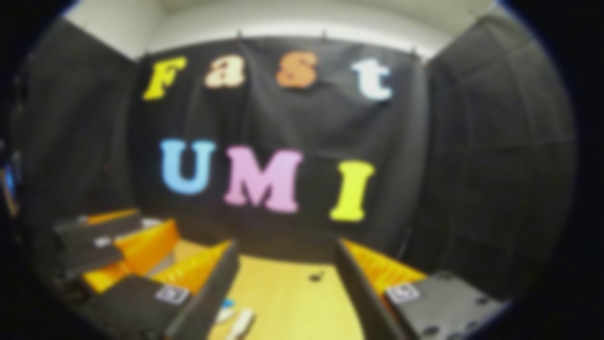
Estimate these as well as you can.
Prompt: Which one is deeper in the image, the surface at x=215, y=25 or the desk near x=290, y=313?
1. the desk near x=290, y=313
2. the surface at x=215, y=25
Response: 2

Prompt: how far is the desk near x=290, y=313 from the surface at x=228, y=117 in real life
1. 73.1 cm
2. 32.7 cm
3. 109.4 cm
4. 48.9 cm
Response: 3

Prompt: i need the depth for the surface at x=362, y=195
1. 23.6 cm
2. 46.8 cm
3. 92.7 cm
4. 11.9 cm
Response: 3

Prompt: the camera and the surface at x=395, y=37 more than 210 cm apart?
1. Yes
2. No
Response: 2

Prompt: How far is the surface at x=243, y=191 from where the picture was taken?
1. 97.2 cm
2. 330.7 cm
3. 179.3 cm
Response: 1

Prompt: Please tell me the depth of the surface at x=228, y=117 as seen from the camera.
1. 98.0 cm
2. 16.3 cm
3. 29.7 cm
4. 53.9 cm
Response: 1

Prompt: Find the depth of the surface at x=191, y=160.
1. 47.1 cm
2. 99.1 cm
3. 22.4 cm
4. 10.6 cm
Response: 2

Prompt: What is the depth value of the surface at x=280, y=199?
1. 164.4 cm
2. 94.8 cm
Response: 2

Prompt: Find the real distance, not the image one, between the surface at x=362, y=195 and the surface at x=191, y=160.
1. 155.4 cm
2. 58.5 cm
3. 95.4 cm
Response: 3

